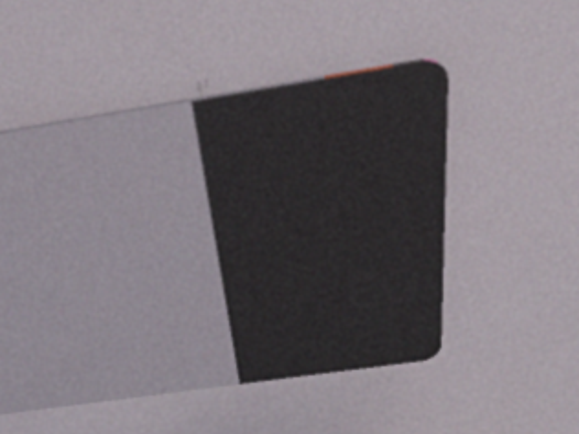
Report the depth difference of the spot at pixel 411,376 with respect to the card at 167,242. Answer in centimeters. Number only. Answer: 2.3
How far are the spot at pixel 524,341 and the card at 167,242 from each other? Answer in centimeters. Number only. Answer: 6.2
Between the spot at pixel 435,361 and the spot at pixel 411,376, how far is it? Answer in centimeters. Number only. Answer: 0.5
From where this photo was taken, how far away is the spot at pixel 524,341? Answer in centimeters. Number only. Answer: 14.8
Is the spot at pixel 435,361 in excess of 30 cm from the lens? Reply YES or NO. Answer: NO
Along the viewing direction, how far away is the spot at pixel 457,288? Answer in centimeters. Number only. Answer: 14.0
